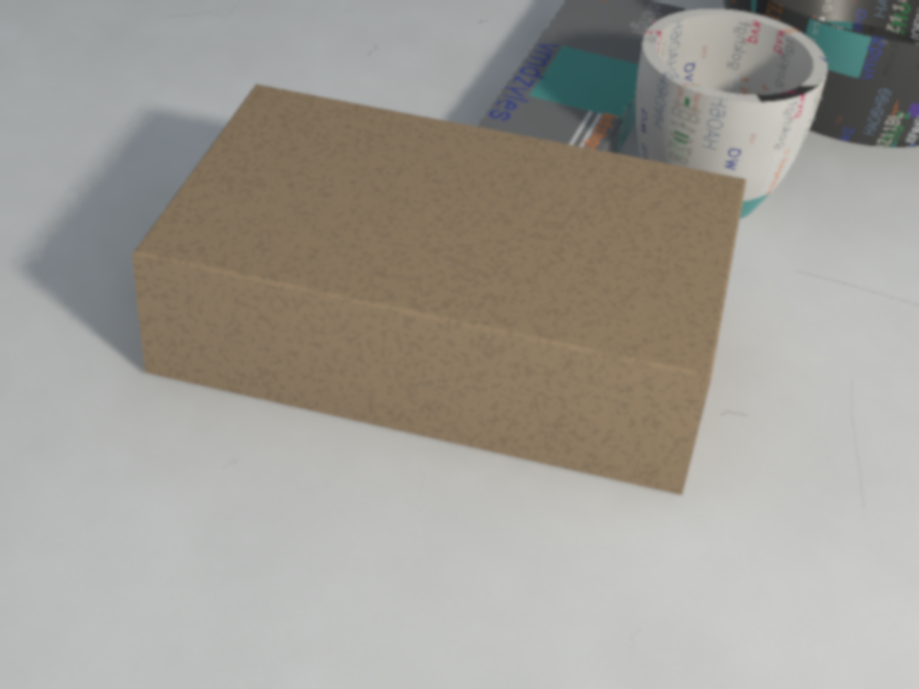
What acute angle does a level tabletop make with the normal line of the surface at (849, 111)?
Roughly 25 degrees.
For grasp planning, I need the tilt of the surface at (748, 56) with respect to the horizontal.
Roughly 87 degrees.
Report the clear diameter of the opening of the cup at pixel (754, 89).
Roughly 4.9 cm.
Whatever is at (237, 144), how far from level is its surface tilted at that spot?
Roughly 0 degrees.
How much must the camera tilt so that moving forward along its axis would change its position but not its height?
Roughly 41 degrees.
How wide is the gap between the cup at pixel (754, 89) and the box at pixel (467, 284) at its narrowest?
Roughly 2.5 cm.
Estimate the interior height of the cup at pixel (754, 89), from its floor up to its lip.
Roughly 4.8 cm.
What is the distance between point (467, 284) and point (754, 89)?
Roughly 16.2 cm.
